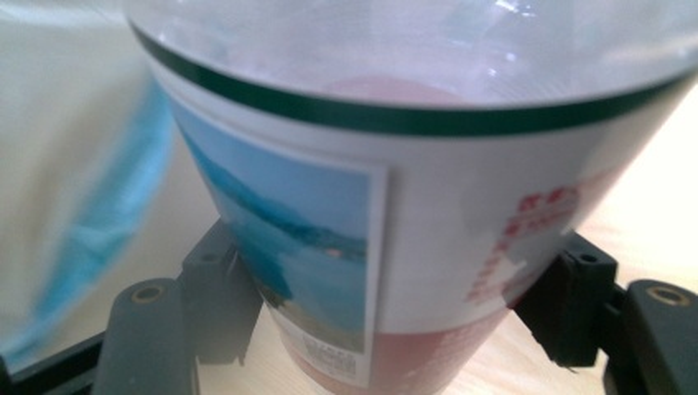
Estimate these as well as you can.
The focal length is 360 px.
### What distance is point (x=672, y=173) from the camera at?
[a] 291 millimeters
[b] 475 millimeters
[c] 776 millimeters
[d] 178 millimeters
a

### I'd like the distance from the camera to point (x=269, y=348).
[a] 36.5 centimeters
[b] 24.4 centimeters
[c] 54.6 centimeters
b

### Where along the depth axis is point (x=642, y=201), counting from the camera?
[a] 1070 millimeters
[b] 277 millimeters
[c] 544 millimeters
b

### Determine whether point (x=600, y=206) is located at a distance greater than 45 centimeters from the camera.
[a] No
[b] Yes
a

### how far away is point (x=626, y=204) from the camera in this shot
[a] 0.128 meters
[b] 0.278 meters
b

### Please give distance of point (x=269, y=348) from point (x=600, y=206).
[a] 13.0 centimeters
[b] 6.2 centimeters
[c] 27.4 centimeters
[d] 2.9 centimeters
c

